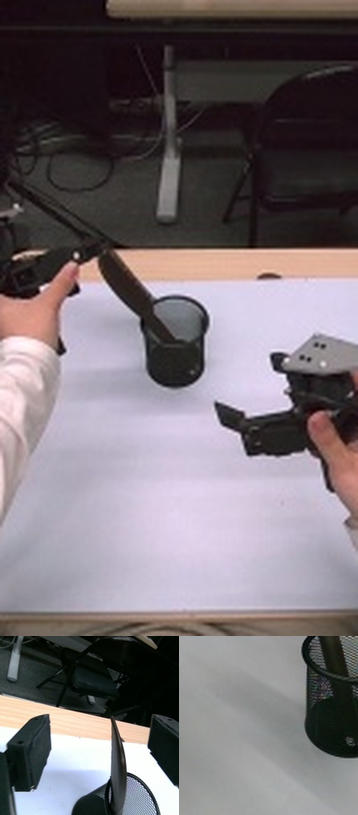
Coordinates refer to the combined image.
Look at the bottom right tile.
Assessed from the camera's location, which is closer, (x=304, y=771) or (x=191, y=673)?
(x=304, y=771)

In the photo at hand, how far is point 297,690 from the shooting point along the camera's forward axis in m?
0.370

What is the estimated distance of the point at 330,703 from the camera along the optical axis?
0.257 m

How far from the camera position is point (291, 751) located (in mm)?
309

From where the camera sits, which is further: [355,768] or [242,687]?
[242,687]

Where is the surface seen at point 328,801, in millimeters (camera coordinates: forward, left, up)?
(269, -52, -65)

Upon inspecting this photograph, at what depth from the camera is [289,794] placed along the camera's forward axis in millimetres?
277

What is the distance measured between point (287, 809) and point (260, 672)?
19.5 cm

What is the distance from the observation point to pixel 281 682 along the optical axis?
0.383 meters

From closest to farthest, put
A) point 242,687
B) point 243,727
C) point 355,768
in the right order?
1. point 355,768
2. point 243,727
3. point 242,687

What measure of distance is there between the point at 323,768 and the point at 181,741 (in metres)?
0.149

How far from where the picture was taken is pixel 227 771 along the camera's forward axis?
0.298 meters

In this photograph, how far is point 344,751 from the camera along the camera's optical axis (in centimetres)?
29.5

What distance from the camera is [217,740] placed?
326 millimetres

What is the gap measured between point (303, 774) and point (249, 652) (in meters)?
0.216

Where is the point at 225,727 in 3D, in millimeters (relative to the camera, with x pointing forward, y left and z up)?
(337, 47, -2)

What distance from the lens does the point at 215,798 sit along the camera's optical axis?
0.916ft

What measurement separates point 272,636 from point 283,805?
27.6 cm

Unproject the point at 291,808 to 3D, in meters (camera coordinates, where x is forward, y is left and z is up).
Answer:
(0.268, -0.020, -0.070)

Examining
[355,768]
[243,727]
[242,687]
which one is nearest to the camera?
[355,768]

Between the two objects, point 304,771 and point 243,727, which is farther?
point 243,727

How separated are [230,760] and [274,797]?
6.0 centimetres

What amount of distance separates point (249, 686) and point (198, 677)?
71 millimetres
